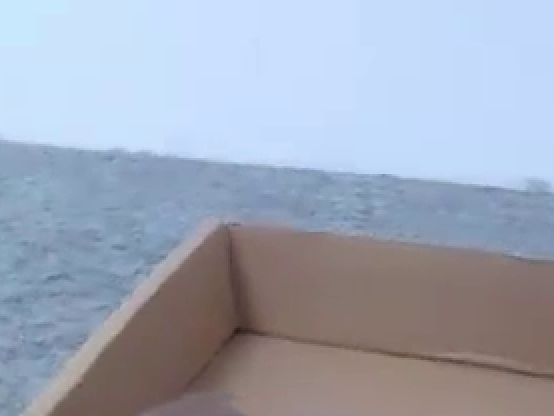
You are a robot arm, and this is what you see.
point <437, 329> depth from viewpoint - 27 cm
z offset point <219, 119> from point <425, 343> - 15 cm
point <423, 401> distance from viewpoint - 26 cm
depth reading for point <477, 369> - 27 cm
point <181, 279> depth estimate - 26 cm
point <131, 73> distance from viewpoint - 43 cm
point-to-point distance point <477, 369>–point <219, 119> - 20 cm
